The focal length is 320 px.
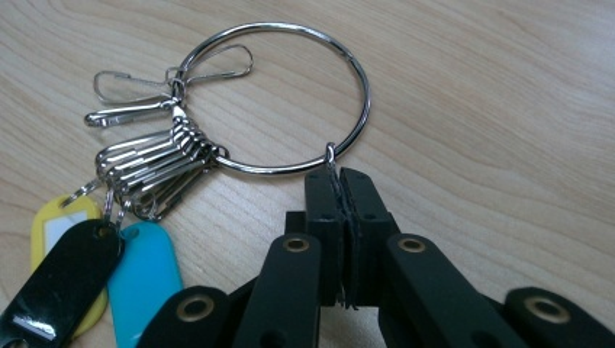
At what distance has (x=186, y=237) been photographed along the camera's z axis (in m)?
0.112

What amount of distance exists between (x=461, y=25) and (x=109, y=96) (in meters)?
0.178

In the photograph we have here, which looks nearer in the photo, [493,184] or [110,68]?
[493,184]

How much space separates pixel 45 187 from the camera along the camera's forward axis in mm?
119

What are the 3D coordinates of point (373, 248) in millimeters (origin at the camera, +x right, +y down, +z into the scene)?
(17, 18, 78)

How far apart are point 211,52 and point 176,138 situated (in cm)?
5.4

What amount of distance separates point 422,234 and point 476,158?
42 millimetres

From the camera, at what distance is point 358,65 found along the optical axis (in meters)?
0.147

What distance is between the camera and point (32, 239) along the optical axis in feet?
0.348

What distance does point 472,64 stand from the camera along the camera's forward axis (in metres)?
0.152

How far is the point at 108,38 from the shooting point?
0.156 metres

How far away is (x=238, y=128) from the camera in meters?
0.133

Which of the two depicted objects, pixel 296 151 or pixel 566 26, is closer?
pixel 296 151

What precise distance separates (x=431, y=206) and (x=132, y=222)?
0.110 metres

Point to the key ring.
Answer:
(277,97)

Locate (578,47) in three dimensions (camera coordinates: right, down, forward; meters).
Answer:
(0.139, -0.065, 0.160)

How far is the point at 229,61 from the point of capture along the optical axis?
0.492ft

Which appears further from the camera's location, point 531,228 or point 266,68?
point 266,68
